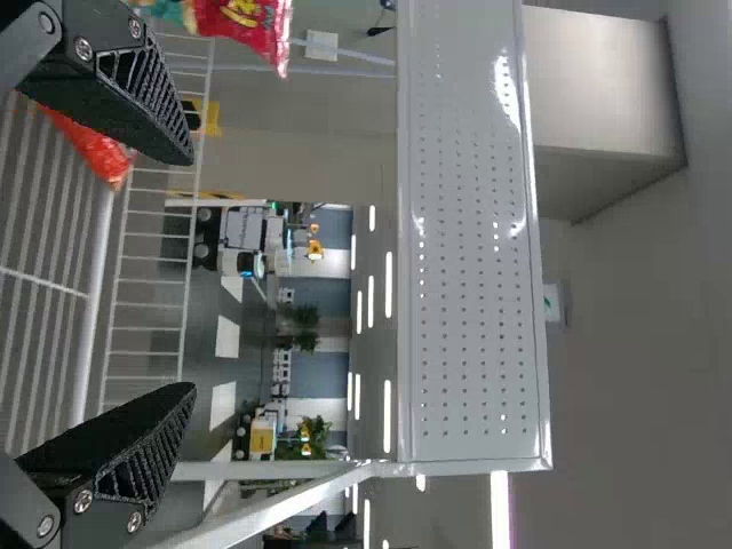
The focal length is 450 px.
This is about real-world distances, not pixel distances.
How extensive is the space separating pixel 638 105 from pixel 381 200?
122.0 cm

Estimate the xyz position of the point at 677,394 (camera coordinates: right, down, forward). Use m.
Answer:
(1.307, 0.523, 1.904)

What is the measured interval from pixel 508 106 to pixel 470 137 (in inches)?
3.13

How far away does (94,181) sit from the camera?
493 mm

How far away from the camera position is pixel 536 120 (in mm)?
1809

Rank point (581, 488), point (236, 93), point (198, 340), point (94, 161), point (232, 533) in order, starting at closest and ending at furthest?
1. point (232, 533)
2. point (94, 161)
3. point (236, 93)
4. point (581, 488)
5. point (198, 340)

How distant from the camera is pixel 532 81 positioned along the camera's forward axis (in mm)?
1848

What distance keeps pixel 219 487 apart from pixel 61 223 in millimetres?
6809

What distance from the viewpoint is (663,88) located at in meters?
1.92

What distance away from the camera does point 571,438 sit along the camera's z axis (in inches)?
102.29

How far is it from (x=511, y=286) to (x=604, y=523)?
7.844 ft

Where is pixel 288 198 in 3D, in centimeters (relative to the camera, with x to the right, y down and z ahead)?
(-42.9, -38.4, 235.5)

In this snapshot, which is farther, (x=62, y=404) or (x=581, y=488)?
(x=581, y=488)

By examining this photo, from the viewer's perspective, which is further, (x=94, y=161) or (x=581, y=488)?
(x=581, y=488)

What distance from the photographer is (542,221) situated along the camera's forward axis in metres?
2.63

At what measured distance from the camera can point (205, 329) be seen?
532.1cm

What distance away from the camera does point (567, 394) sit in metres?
2.65

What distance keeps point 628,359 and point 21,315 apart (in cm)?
241.2

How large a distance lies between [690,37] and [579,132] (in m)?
0.64

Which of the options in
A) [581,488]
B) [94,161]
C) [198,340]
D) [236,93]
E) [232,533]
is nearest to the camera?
[232,533]

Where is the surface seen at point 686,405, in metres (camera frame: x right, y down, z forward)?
(1.314, 0.558, 1.859)

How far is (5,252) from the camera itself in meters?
0.35

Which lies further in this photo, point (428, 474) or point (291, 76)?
point (291, 76)
